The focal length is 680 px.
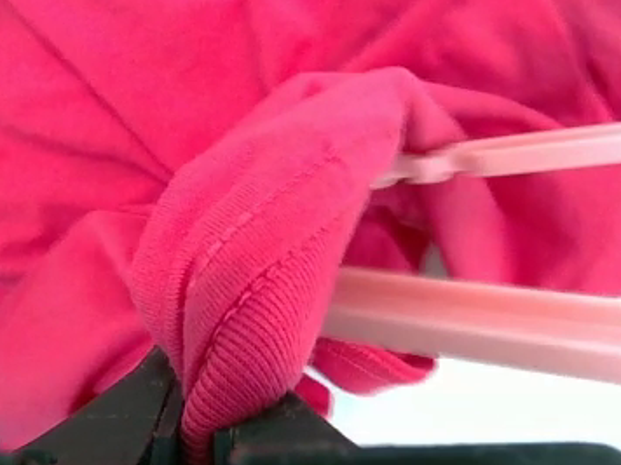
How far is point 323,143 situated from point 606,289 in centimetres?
16.5

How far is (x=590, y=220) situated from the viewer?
240mm

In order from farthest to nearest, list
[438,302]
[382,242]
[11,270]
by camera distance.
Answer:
[11,270] → [382,242] → [438,302]

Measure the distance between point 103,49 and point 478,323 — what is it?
0.21m

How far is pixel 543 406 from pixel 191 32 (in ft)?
0.73

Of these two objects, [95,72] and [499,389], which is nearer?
[95,72]

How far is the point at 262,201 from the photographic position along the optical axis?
104 millimetres

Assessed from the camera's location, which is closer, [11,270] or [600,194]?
[600,194]

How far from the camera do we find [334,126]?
0.397 ft

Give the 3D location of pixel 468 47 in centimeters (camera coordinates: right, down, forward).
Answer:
(5.4, -6.4, 24.7)

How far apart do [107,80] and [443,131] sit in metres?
0.14

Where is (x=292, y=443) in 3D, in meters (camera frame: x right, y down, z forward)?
(-0.002, 0.025, 0.079)

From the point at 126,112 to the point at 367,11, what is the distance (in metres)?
0.10

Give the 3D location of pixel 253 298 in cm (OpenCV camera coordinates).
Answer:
(-0.8, 0.9, 9.5)

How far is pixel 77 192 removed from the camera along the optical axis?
0.928 ft

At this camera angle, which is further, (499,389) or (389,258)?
(499,389)

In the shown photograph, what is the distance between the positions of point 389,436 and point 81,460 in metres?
0.26

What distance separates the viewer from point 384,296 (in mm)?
142

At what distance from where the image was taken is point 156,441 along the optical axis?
7.9cm

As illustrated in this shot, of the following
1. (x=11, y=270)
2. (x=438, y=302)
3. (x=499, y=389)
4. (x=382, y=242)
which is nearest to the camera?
(x=438, y=302)

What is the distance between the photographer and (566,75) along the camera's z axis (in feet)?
0.84

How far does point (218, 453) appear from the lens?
77 mm

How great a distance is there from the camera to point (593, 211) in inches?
9.46
